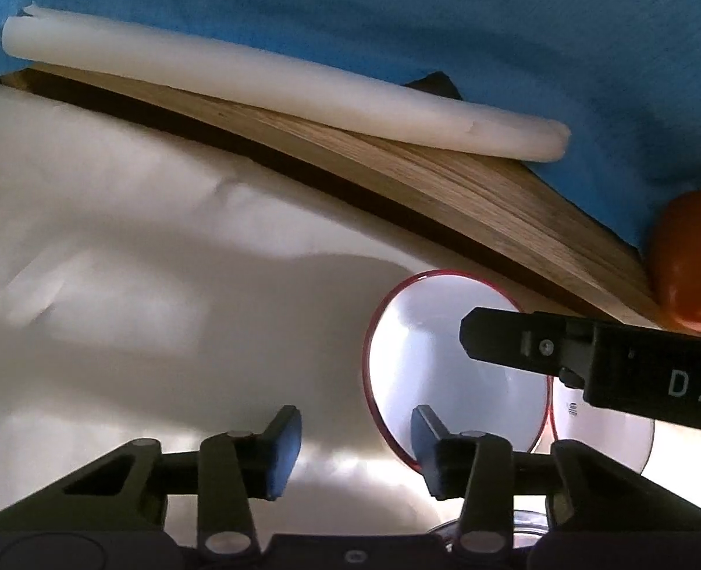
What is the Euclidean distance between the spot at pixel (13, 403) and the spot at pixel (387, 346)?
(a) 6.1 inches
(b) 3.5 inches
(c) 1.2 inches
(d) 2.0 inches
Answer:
a
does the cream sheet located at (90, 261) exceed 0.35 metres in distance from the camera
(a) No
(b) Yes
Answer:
a
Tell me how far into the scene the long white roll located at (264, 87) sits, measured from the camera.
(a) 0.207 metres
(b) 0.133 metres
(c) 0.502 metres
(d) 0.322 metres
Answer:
b
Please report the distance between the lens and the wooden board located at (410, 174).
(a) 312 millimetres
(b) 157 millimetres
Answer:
b
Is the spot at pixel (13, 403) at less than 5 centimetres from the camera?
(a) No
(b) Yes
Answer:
a
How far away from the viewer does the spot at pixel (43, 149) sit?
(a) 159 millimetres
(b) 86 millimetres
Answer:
a
